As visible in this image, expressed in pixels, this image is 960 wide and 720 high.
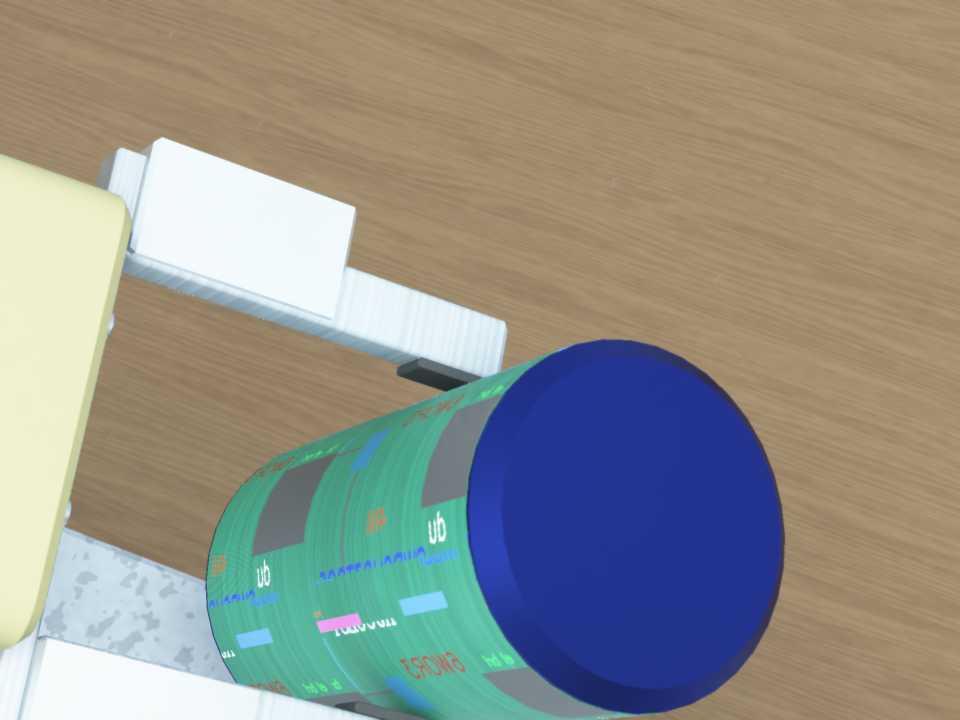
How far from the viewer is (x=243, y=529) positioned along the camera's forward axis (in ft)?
1.507

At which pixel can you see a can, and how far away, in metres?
(510, 548), 0.372 metres

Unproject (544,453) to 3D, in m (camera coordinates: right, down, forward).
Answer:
(0.011, 0.016, 0.379)

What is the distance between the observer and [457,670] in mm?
394

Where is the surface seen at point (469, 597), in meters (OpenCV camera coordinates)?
(-0.002, 0.040, 0.377)

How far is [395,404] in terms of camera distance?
1.428 metres

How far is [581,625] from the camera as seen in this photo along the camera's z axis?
14.80 inches

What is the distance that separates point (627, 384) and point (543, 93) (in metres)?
1.157

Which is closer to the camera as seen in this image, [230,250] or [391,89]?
[230,250]

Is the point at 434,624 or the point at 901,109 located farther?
the point at 901,109

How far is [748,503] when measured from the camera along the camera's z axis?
0.398 metres

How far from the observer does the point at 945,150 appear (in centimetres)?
150.5

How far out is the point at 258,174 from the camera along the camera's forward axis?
0.424m

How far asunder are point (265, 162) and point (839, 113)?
392 millimetres

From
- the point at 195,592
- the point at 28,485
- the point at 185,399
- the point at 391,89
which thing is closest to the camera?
the point at 28,485

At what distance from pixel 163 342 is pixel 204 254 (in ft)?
3.439

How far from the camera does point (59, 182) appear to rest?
0.384 m

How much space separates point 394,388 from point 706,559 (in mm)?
1046
